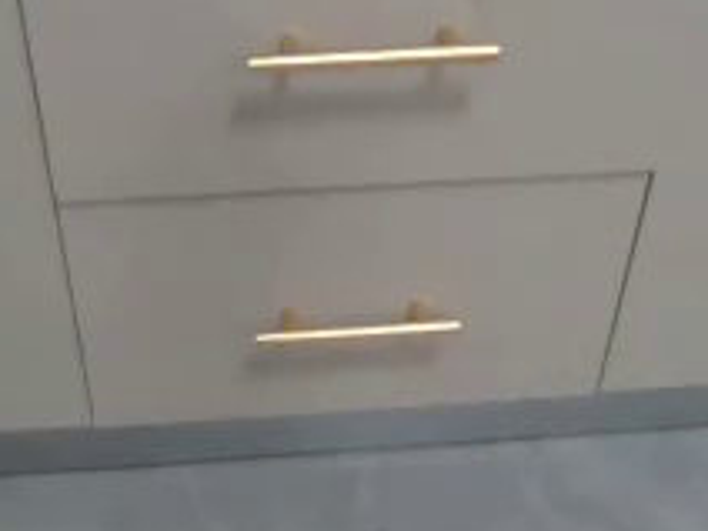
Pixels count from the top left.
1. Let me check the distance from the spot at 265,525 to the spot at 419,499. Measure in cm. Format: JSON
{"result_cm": 12.8}
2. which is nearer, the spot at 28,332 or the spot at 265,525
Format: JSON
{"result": "spot at 28,332"}
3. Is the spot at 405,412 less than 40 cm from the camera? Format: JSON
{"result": false}
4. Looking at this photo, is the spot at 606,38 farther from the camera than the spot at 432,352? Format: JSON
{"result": false}
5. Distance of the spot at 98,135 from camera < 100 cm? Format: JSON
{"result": true}
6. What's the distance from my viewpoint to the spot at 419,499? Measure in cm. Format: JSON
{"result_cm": 89.3}
